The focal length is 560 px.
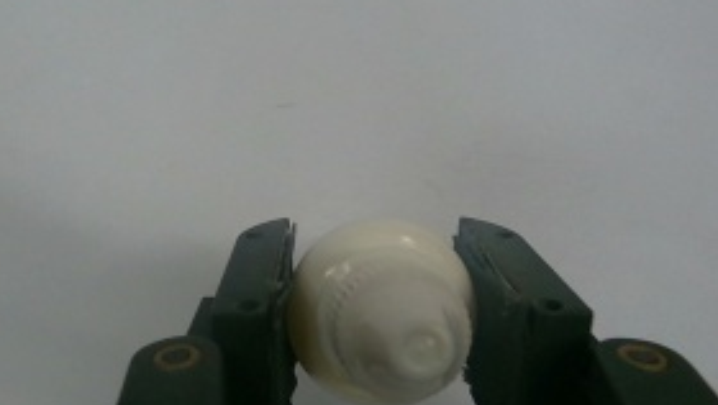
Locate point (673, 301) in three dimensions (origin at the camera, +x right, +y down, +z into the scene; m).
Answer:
(0.089, 0.028, 0.161)

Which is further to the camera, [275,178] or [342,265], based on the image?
[275,178]

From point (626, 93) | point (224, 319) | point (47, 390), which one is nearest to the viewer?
point (224, 319)

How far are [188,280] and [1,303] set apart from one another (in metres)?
0.05

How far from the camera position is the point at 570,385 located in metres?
0.07

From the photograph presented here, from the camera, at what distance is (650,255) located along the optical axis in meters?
0.16

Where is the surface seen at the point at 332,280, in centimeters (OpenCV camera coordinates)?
(-0.4, 1.2, 8.1)

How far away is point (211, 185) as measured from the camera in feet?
0.51

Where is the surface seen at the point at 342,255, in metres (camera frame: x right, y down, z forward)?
(-0.003, 0.008, 0.083)

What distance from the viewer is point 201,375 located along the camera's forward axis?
0.06 metres

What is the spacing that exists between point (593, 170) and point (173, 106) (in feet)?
0.40

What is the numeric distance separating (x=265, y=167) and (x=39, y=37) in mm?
75

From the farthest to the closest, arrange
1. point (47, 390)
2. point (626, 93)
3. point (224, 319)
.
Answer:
point (626, 93), point (47, 390), point (224, 319)

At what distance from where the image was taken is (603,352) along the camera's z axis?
0.07m

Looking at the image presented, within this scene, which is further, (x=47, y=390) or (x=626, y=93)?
(x=626, y=93)

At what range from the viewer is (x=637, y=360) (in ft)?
0.23

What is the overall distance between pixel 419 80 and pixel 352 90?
0.02m

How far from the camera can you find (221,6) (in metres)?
0.16

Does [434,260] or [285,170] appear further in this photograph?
[285,170]

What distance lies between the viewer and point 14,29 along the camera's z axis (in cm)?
15.6

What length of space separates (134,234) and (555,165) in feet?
0.40

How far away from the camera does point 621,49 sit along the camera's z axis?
16.9 cm

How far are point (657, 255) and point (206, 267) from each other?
12.8 centimetres
